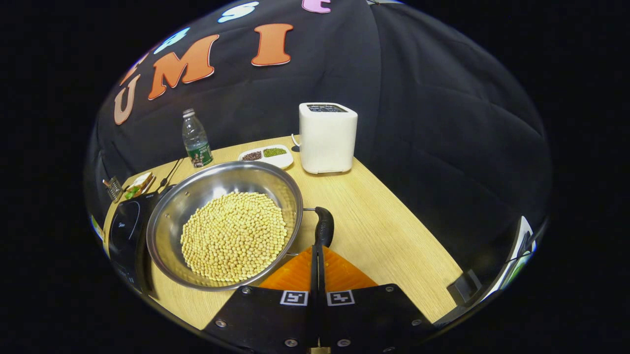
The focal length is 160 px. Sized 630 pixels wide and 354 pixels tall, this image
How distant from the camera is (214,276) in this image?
13.0cm

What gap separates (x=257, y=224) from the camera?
0.211 metres

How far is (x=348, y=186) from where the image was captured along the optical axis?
317 mm

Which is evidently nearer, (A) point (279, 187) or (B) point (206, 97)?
(A) point (279, 187)

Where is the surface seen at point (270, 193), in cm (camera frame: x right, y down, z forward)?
(-7.6, 2.5, 26.1)

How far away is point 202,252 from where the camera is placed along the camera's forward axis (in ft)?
0.517

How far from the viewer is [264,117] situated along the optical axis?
578mm

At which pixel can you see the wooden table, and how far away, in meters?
[393, 231], 0.213 meters

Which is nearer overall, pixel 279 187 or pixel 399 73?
pixel 279 187

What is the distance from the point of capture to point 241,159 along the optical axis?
414mm

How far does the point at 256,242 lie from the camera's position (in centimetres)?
18.5

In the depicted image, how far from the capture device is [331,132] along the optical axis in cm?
28.7

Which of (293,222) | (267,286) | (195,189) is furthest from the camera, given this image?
(195,189)

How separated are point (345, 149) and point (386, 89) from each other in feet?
1.747

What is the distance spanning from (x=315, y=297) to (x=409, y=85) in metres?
0.752

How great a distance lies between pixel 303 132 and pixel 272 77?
16.70 inches

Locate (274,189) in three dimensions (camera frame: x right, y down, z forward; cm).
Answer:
(-6.7, 1.6, 25.6)

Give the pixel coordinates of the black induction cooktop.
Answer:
[123,231]

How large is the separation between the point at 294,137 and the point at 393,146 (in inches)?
17.13
